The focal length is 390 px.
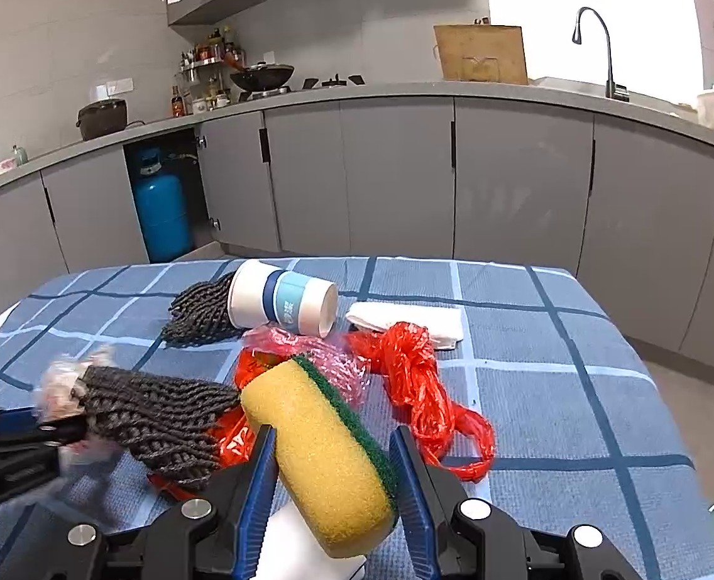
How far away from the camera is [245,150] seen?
64.88 inches

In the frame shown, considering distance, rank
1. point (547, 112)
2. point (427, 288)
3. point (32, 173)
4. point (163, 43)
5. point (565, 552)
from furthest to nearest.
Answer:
1. point (163, 43)
2. point (32, 173)
3. point (547, 112)
4. point (427, 288)
5. point (565, 552)

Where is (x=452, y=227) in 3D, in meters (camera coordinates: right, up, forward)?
(0.325, 0.215, 1.283)

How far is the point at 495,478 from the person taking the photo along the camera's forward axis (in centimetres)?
21.7

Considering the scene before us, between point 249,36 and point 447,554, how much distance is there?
2.677m

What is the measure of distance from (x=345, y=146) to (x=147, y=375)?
129.8cm

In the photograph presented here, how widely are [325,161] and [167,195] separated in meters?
0.894

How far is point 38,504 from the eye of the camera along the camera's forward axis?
18.2 centimetres

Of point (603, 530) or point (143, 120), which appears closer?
point (603, 530)

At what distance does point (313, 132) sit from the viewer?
142.5cm

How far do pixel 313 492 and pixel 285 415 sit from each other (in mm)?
27

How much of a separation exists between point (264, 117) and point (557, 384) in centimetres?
157.6

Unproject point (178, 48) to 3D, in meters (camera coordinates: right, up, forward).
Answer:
(-1.111, 1.637, 1.984)

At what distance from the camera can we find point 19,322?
456 millimetres

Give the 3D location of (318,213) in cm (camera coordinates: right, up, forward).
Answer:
(-15.3, 31.9, 158.2)

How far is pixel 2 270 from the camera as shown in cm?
104.5

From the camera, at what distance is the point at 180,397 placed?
0.229 meters

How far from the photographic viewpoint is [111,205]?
1.449 meters

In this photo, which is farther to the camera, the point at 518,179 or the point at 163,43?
the point at 163,43

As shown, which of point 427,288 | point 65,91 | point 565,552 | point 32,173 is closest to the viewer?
point 565,552

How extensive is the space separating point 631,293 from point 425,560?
1261 millimetres

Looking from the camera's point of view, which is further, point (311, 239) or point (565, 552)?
point (311, 239)

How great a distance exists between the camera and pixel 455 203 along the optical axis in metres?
1.242
